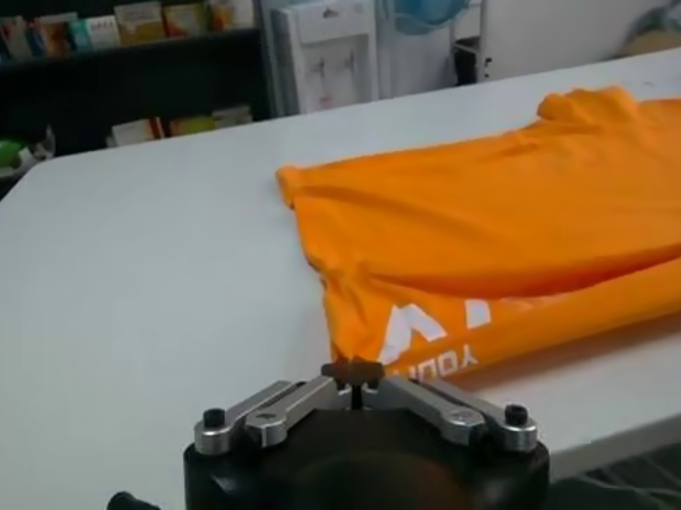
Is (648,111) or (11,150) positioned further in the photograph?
(11,150)

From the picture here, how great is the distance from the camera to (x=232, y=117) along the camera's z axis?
5.812 feet

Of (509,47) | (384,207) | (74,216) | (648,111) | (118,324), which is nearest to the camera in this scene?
(118,324)

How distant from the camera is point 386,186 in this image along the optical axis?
0.436 metres

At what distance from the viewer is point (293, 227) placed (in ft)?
1.312

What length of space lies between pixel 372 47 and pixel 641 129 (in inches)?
48.06

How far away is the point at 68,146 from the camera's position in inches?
68.40

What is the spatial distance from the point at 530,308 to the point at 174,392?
0.211 meters

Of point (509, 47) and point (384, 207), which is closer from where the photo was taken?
point (384, 207)

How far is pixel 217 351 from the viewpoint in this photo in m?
0.277

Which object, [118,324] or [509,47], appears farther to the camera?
[509,47]

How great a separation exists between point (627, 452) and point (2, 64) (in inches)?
72.81

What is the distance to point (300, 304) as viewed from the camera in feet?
1.015

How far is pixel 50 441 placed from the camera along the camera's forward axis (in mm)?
231

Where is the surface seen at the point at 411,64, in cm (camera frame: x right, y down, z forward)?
(30.5, -82.4, 198.3)

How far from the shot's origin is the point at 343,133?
0.599m

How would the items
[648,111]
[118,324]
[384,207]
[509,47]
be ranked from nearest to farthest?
[118,324], [384,207], [648,111], [509,47]

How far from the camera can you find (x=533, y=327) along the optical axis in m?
0.259

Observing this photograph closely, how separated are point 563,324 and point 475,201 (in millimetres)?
165

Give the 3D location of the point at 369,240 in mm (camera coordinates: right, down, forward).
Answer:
(23, -11, 364)

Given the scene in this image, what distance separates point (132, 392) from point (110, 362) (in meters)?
0.035

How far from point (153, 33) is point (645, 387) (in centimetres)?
175.9

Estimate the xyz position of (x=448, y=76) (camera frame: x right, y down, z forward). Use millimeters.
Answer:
(482, -796, 2052)
